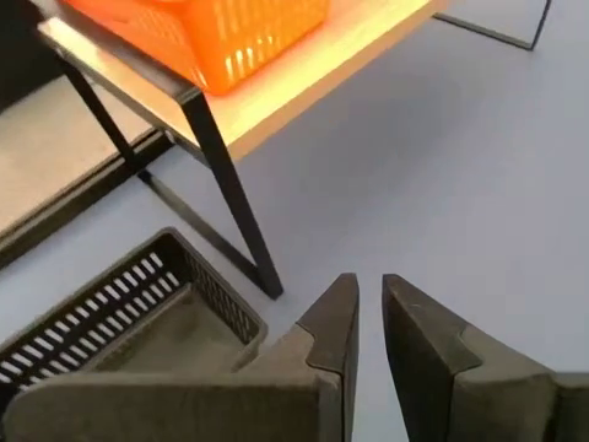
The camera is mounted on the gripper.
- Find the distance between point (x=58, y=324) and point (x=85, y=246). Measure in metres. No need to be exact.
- About 0.09 metres
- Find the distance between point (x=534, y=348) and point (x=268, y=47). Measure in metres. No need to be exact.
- About 0.25 metres
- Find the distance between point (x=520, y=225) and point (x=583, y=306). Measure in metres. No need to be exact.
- About 0.07 metres
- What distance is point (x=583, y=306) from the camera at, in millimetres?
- About 255 millimetres
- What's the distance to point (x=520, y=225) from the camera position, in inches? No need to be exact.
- About 12 inches
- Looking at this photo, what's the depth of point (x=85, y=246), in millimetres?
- About 355 millimetres
